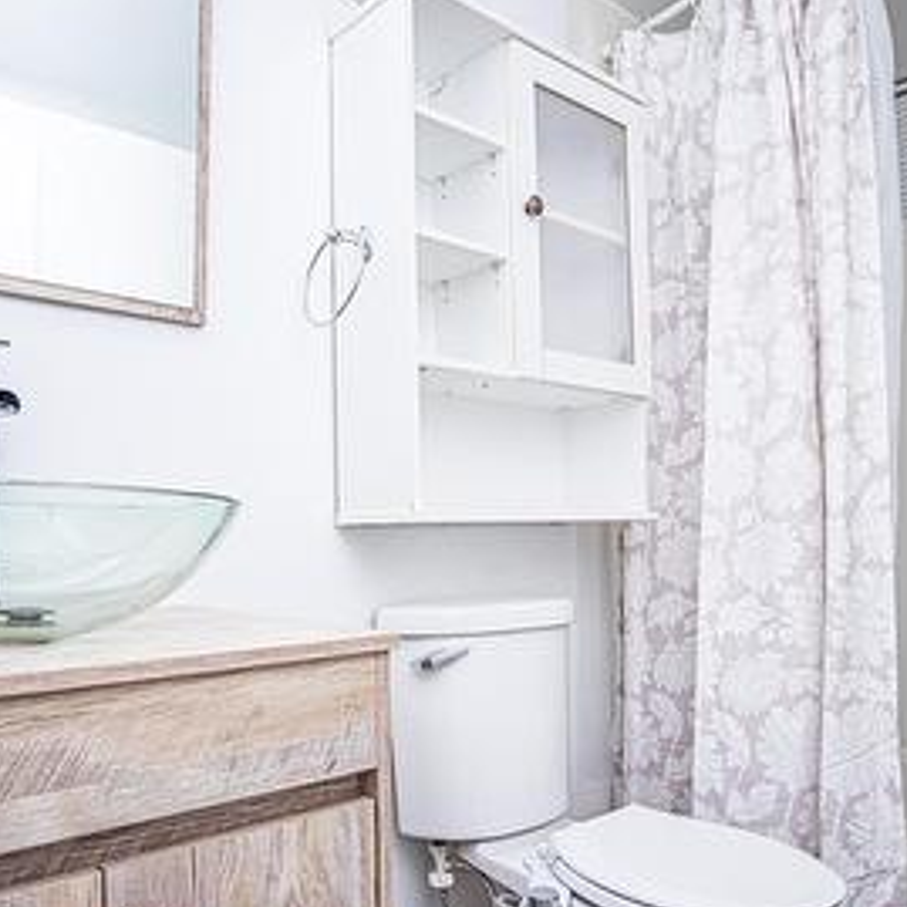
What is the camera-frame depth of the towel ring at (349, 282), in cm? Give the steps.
Edge pixels: (358, 226), (314, 326)
Real size parallel to the image plane ≈ 18.3 cm
Apparent size = √((358 - 314)² + (326 - 226)²) = 109 px
Focal length ≈ 790 px
Depth = focal length × real size / apparent size = 790 × 18.3 / 109 = 132.6 cm
